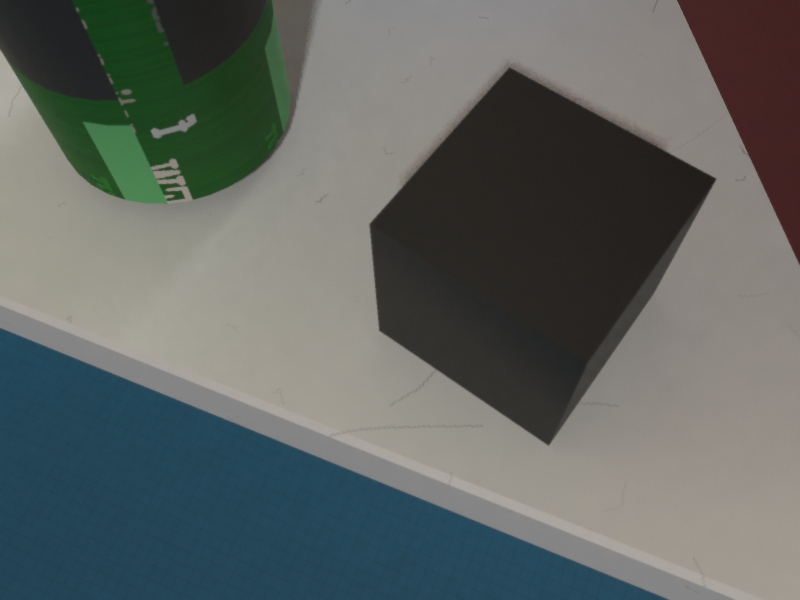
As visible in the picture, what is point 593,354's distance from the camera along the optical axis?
167 millimetres

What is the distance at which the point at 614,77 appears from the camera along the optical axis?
0.886 feet

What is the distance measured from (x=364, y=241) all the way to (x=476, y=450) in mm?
69

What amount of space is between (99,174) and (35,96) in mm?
28

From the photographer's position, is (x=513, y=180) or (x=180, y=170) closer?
(x=513, y=180)

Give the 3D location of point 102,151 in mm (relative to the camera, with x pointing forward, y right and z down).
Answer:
(224, -79, -39)

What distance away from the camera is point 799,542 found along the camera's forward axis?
203mm

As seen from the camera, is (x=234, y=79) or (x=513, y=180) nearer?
(x=513, y=180)

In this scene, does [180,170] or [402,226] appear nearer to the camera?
[402,226]

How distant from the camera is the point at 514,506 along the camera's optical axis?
209 millimetres

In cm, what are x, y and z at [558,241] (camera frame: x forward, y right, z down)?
(17.9, 3.4, -1.2)

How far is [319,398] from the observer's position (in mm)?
222

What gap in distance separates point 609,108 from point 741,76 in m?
0.04

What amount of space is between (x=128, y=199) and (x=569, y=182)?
0.426ft

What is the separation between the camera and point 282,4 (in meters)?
0.29

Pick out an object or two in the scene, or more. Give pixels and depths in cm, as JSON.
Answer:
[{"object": "cube", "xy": [529, 249], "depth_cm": 17.8}]

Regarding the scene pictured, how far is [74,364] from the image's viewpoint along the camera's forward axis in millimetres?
1260

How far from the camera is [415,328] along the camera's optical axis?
21.2cm
